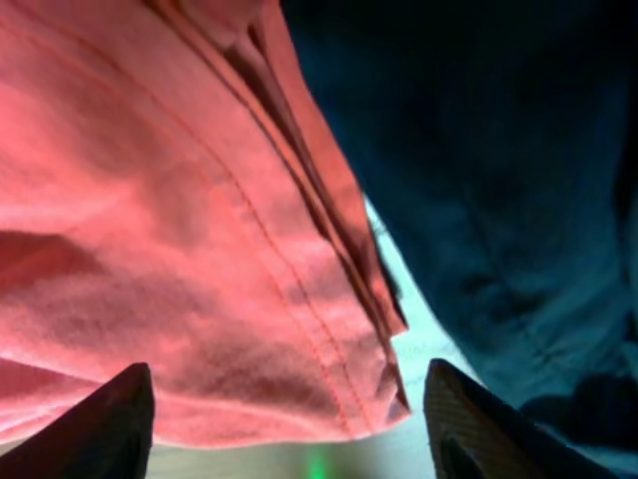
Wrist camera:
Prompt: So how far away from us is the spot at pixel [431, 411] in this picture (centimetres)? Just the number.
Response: 9

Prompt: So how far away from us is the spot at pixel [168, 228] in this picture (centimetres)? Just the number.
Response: 11

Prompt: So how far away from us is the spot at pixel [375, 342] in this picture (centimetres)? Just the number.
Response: 12

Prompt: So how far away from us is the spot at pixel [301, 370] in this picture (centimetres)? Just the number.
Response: 13

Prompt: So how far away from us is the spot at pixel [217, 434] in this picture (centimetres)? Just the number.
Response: 14

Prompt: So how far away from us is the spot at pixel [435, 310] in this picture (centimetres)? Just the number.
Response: 10

